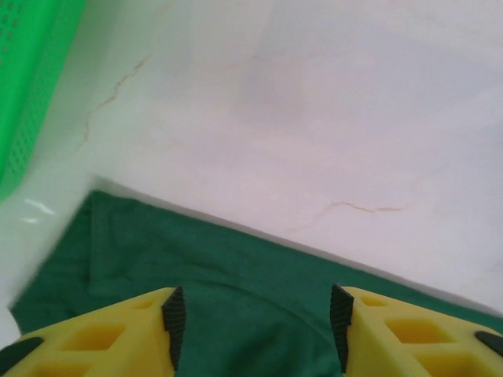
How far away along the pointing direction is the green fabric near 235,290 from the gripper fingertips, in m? 0.120 m
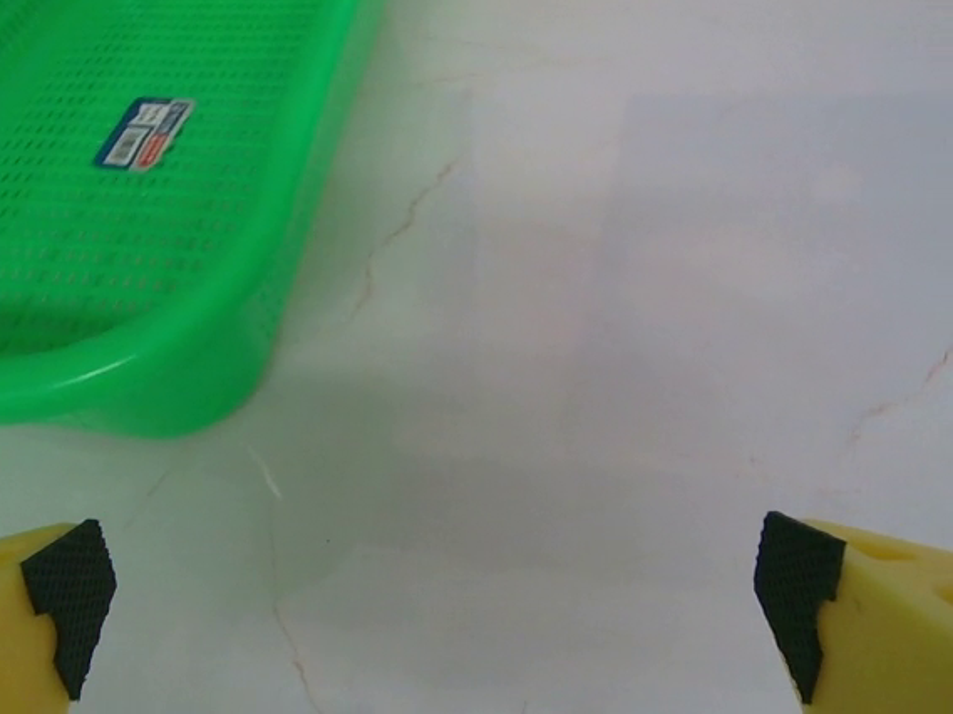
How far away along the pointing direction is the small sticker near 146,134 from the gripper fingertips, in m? 0.267 m
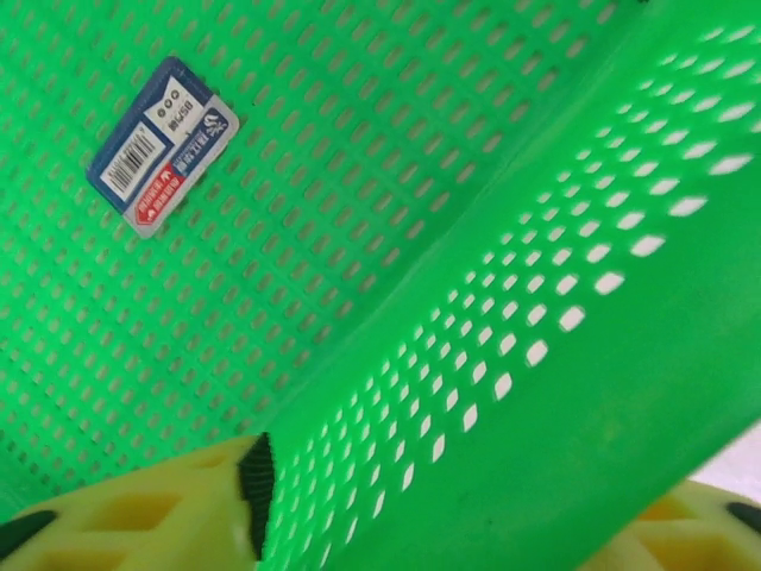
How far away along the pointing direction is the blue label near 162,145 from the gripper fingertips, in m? 0.105 m
